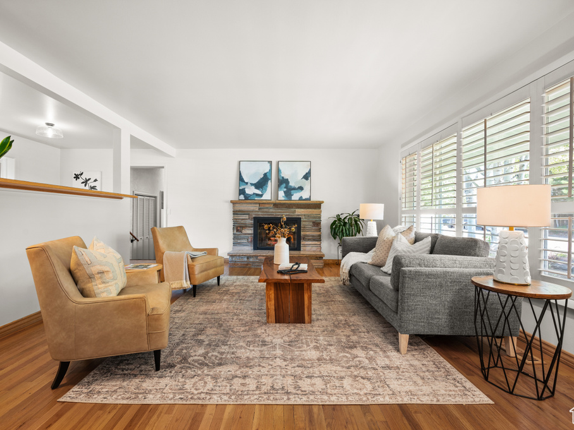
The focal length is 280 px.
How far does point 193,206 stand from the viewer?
644 cm

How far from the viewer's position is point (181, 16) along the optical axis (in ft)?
6.97

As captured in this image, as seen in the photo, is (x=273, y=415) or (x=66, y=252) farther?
(x=66, y=252)

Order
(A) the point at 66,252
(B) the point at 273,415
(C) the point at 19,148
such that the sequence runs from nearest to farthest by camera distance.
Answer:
(B) the point at 273,415
(A) the point at 66,252
(C) the point at 19,148

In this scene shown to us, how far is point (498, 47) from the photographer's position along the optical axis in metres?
2.62

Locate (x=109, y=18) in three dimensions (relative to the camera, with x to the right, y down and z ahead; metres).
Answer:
(-1.38, -1.52, 2.13)

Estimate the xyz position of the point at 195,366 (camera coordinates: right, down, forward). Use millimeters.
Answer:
(-636, 1044, 1923)

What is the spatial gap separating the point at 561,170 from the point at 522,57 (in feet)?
3.75

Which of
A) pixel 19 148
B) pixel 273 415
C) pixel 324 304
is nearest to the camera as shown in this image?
pixel 273 415

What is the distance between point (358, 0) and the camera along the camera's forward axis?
6.56ft

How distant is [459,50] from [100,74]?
11.8ft

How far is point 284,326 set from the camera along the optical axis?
106 inches

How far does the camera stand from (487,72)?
3077mm

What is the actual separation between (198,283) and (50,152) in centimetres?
528

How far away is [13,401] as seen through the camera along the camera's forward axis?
1538mm

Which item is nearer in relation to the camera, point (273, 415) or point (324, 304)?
point (273, 415)

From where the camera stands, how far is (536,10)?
217cm

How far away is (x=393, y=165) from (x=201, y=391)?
516 cm

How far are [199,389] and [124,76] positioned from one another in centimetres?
316

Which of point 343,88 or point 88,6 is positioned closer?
point 88,6

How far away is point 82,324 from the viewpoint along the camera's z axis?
1634 millimetres

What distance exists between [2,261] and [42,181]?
469 cm

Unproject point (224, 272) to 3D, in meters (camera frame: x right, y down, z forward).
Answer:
(-1.15, 1.05, 5.13)
